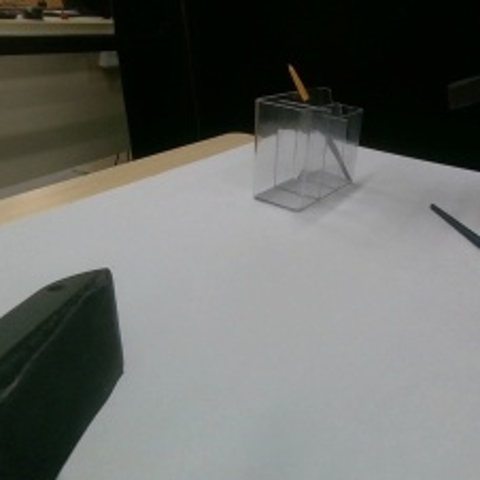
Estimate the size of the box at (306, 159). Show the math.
Real span ≈ 10.2 cm
Edge pixels: (306, 103), (306, 207)
Span in pixels = 207 - 103 = 104 px
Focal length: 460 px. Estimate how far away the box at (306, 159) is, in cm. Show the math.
Distance from the camera = focal length · real span / span in pixels = 460 · 10.2 / 104 = 45.1 cm
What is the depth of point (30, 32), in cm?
126.9
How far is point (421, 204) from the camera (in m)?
0.503
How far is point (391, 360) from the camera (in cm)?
27.8
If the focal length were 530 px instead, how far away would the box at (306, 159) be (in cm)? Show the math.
Distance from the camera = focal length · real span / span in pixels = 530 · 10.2 / 104 = 52.0 cm
